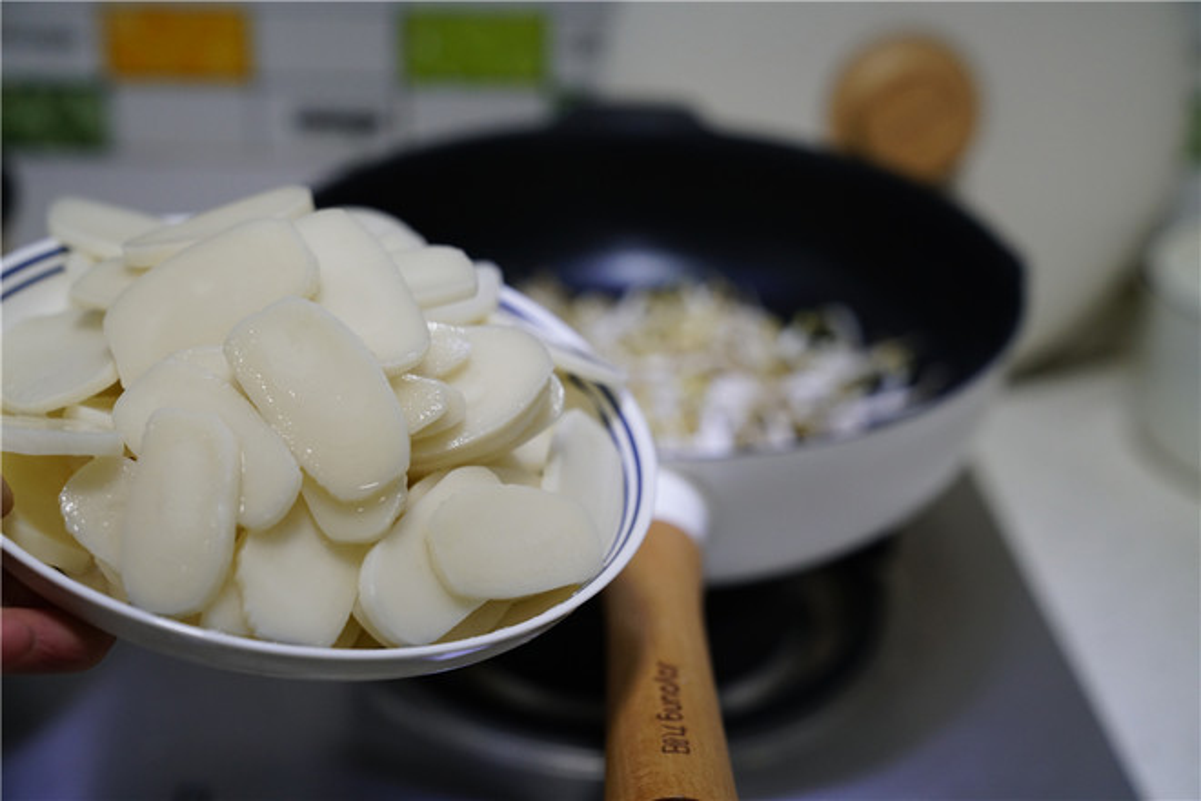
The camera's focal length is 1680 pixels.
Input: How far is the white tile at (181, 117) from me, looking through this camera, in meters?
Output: 0.940 m
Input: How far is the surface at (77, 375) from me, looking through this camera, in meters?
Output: 0.534 m
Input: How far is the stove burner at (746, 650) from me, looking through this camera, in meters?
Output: 0.724 m
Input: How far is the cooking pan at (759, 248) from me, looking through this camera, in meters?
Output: 0.887 m
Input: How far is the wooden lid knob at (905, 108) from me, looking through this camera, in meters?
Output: 0.833 m
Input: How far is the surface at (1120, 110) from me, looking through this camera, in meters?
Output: 0.864 m
